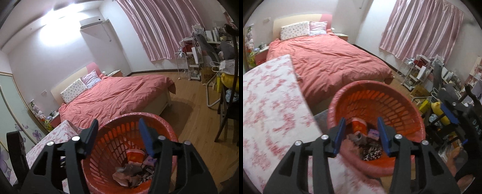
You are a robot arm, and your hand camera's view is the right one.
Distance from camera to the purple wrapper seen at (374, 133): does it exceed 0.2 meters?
Yes.
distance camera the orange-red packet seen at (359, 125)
About 0.353 meters.
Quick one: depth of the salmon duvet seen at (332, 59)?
About 0.817 meters.
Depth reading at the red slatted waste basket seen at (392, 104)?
About 0.324 meters.
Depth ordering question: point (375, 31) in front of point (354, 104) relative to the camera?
No.
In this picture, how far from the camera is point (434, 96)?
About 0.733 meters.
